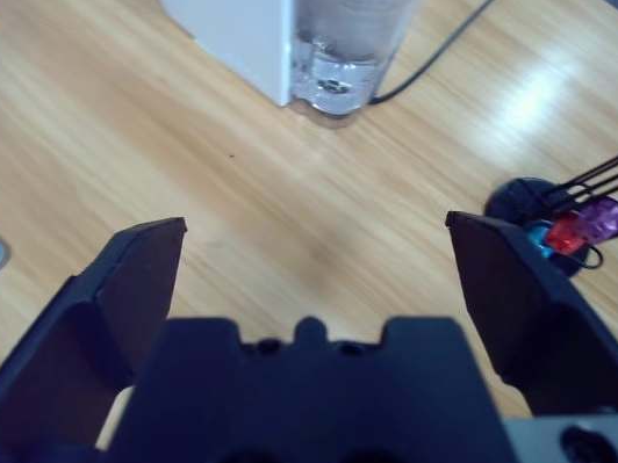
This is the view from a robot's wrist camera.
**Order the point at 289,364 and the point at 263,120 by distance to the camera: which is closest?**
the point at 289,364

**How much distance separates the camera from the point at 18,388? In centimetres, please.**
5.5 centimetres

**Tell me the distance from the viewpoint to the point at 340,123. In centimetres, please.**
35.6 centimetres

